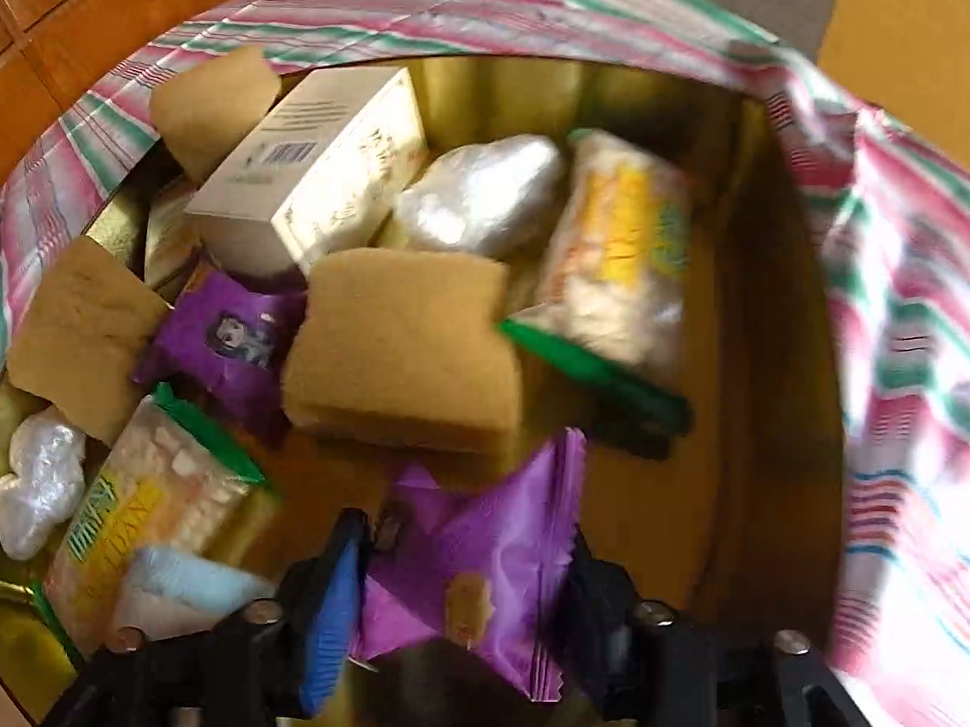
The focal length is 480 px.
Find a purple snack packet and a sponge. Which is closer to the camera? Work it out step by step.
Purple snack packet: at (479, 567), depth ≈ 9.6 cm
Sponge: at (404, 355), depth ≈ 12.6 cm
Depths: 9.6 < 12.6
Closer to the camera: purple snack packet
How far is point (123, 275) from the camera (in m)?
0.14
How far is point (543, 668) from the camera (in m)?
0.09
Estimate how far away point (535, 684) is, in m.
0.09
